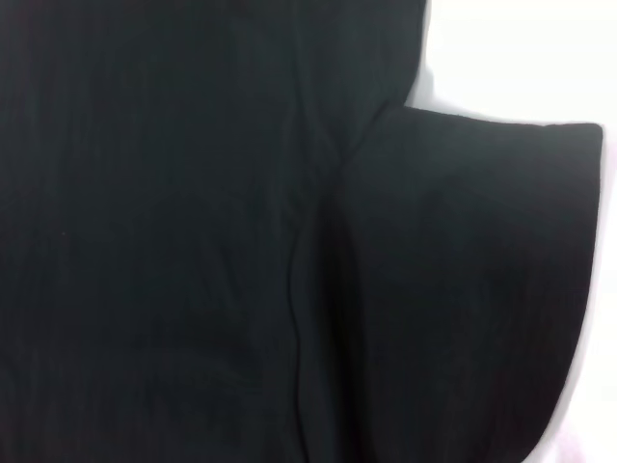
Operator: In this picture, how far from the camera is point (x=67, y=313)?
Robot: It's roughly 34.4 centimetres from the lens.
Operator: Please give distance of point (x=147, y=284) from point (x=441, y=45).
Robot: Roughly 18.9 centimetres in a straight line.
Operator: What distance separates point (x=147, y=284) from the camera?
Robot: Estimated at 31.3 centimetres.
